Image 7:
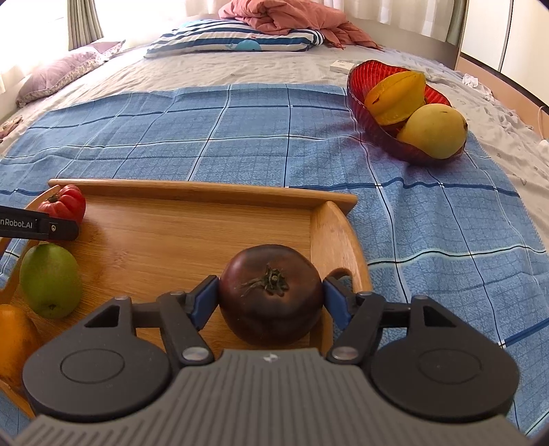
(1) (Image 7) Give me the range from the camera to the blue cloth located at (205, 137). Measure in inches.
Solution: 13.1 in
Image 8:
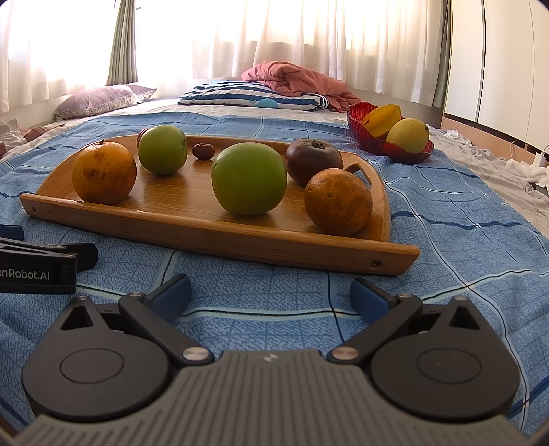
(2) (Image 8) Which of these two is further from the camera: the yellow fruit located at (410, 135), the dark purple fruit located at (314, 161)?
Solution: the yellow fruit
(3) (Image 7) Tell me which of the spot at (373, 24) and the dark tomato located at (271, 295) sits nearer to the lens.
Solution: the dark tomato located at (271, 295)
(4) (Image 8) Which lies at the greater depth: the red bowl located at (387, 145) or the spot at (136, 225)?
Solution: the red bowl located at (387, 145)
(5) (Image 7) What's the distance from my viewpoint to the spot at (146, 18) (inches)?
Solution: 40.2 in
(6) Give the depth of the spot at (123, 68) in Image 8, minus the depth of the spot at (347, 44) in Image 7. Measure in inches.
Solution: 12.0 in
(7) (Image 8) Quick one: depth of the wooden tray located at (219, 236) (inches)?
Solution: 6.4 in
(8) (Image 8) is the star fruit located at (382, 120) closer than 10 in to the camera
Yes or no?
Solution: no
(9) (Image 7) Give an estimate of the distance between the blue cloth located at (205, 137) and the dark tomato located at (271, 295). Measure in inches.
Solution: 10.7 in
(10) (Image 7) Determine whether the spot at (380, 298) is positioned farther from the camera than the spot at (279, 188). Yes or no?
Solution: no
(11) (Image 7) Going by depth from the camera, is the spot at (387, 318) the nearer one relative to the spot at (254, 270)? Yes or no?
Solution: yes
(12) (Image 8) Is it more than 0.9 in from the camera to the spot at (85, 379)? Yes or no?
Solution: yes
